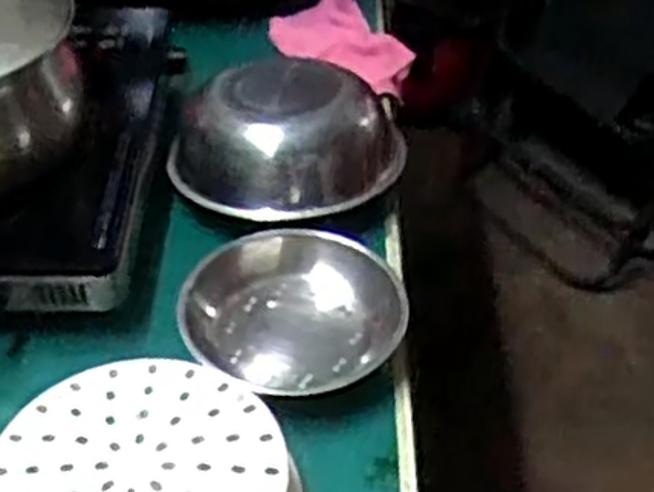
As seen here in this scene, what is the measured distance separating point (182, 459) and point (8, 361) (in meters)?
0.212

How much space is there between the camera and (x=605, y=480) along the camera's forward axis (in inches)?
74.91

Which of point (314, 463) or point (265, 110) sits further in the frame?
point (265, 110)

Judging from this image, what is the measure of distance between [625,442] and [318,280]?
127.4 centimetres

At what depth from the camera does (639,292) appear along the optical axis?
2.205m

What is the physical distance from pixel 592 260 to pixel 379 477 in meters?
1.717

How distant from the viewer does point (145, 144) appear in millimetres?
865

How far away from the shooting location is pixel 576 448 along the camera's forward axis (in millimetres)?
1900

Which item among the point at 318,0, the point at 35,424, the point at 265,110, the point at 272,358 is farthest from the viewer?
the point at 318,0

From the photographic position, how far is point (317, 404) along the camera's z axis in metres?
0.711

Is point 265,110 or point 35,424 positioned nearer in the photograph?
point 35,424

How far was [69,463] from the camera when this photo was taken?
62.4cm

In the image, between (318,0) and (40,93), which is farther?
(318,0)

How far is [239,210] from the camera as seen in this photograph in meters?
0.864

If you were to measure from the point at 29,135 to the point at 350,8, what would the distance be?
0.519 meters

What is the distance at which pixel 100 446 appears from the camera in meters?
0.635

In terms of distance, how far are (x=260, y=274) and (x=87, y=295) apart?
143 millimetres

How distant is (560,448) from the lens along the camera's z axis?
1895mm

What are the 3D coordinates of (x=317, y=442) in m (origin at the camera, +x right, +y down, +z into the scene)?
(-0.007, 0.138, 0.681)

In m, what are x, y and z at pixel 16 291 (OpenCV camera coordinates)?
(-0.236, 0.035, 0.748)

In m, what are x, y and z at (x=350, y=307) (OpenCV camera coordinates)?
(0.020, 0.051, 0.808)

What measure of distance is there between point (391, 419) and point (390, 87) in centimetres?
47.6

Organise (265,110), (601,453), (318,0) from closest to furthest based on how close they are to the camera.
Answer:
(265,110) → (318,0) → (601,453)
